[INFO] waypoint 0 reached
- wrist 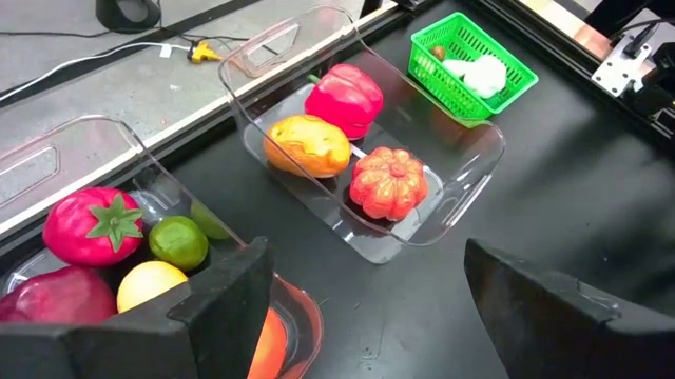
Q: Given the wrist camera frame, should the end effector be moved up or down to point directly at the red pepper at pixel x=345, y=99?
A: up
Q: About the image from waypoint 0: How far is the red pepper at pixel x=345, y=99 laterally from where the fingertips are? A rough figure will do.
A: left 6mm
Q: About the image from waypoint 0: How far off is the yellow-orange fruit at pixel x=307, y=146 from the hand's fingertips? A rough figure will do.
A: approx. 248mm
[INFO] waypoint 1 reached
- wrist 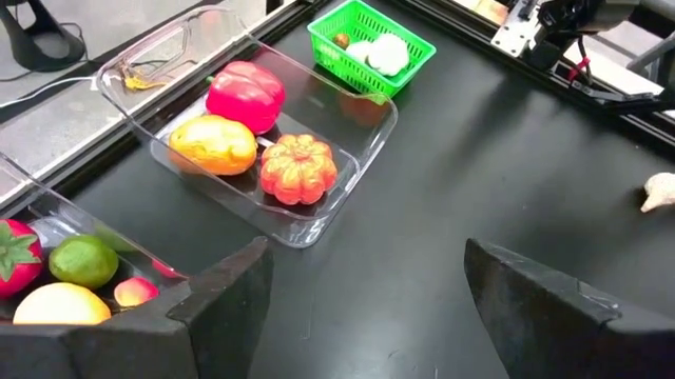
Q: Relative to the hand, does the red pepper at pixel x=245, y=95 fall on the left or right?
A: left
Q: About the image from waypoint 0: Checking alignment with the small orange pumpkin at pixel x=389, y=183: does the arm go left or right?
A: right
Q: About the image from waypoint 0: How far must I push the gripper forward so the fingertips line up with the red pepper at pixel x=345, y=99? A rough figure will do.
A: approx. 283mm
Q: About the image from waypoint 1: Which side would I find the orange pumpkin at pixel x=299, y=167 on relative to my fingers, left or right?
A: left
